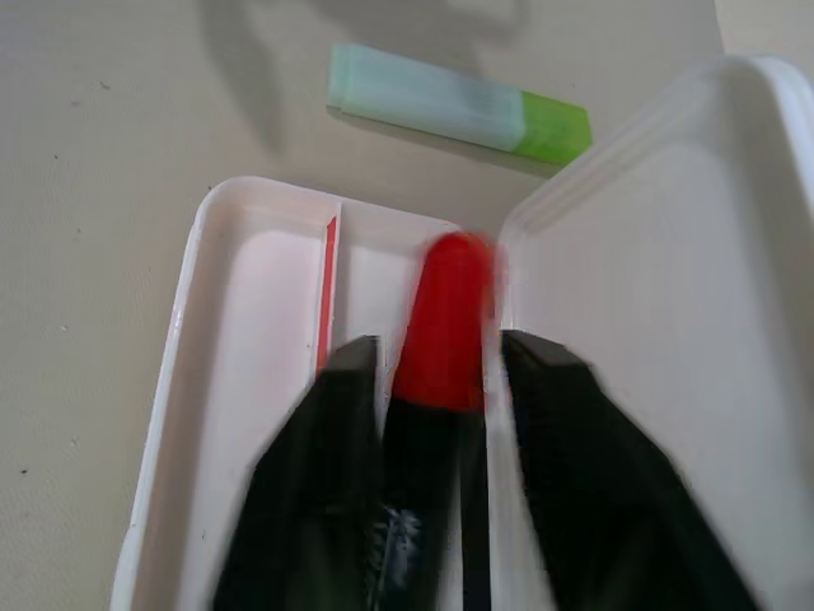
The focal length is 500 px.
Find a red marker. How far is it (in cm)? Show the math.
Pixel: (438, 331)
Edge pixels: (387, 416), (470, 431)
Size in the image = √((470 - 387)² + (431 - 416)²) = 84 px
Physical size ≈ 2.2 cm
Depth = focal length × physical size / size in the image = 500 × 2.2 / 84 = 13.1 cm
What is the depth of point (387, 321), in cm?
15.5
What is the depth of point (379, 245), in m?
0.159
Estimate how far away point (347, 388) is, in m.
0.079
